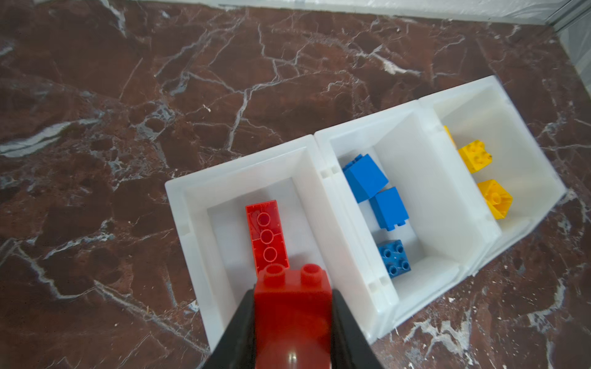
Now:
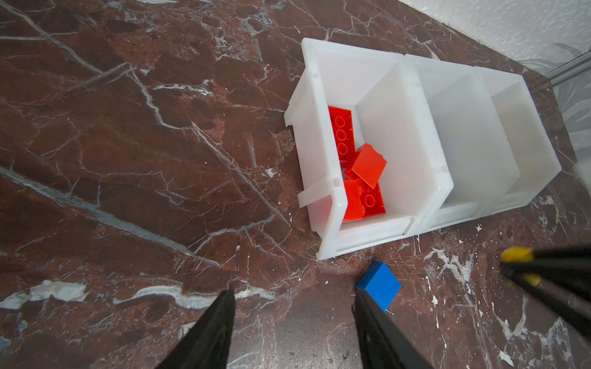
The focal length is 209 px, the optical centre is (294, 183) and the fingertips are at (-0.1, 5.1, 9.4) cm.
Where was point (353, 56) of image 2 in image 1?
[240, 170]
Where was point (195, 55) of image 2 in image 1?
[88, 196]
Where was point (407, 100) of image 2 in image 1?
[323, 196]
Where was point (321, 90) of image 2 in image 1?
[195, 246]
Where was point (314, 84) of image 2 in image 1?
[186, 242]
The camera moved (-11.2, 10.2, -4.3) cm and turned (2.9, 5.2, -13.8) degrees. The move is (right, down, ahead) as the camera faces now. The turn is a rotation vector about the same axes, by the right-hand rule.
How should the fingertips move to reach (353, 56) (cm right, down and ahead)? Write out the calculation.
Same point in image 1: (240, 170)
Lens distortion: small
With the camera's turn undone = (240, 170) rotated by (-2.9, -5.2, 13.8) degrees = (223, 165)
Shift in x = 223 - 353 = -130 px
Pixels from centre = 223 - 294 = -71 px
Depth = (focal length * move right - pixels from centre * move ahead) / shift = (209 * (-11.2) - (-71) * (-4.3)) / (-130) = (-2340.8 - 305.3) / (-130) = -2646.1 / (-130) = 20.4 cm
Right of the camera ≈ 5.7 cm
Down from the camera ≈ -11.7 cm
Offset = (right, down, depth) - fingertips = (5.7, -11.7, 20.4) - (-0.1, 5.1, 9.4) = (5.8, -16.8, 11.0) cm
Is that point where the fingertips would close? no
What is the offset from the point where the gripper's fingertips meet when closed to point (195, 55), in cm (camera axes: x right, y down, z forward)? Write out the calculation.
Same point in image 1: (88, 196)
Lens distortion: small
With the camera's turn undone = (88, 196) rotated by (-2.9, -5.2, 13.8) degrees = (49, 151)
Shift in x = 49 - 195 = -146 px
Pixels from centre = 49 - 294 = -245 px
Depth = (focal length * move right - pixels from centre * move ahead) / shift = (209 * (-11.2) - (-245) * (-4.3)) / (-146) = (-2340.8 - 1053.5) / (-146) = -3394.3 / (-146) = 23.2 cm
Right of the camera ≈ -11.0 cm
Down from the camera ≈ -13.3 cm
Offset = (right, down, depth) - fingertips = (-11.0, -13.3, 23.2) - (-0.1, 5.1, 9.4) = (-10.9, -18.4, 13.8) cm
Is that point where the fingertips would close? no
